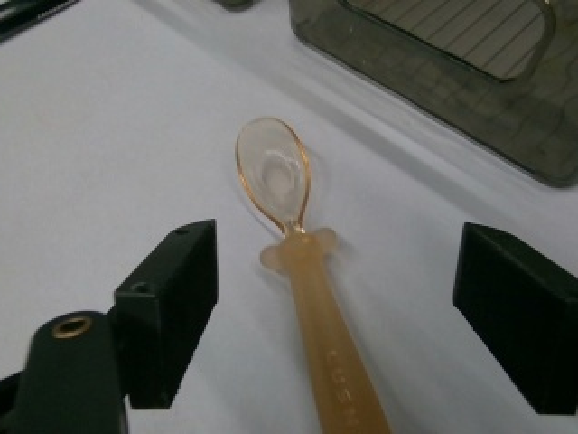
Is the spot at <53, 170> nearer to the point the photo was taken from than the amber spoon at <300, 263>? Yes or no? no
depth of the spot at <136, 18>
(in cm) 23.1
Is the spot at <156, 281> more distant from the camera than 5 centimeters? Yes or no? yes
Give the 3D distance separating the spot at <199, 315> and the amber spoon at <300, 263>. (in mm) 57
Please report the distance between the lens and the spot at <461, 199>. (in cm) 14.7
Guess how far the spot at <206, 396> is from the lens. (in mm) 124
